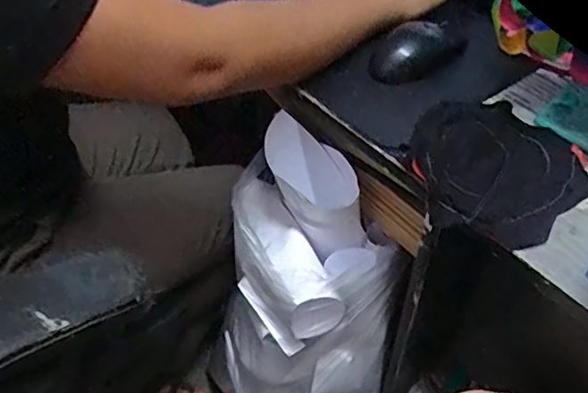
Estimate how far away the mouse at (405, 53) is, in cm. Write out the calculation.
Opposite edges: (372, 77), (445, 29)
Physical size ≈ 8.7 cm
Apparent size = √((445 − 372)² + (77 − 29)²) = 87 px
Focal length ≈ 570 px
Depth = focal length × physical size / apparent size = 570 × 8.7 / 87 = 57.0 cm
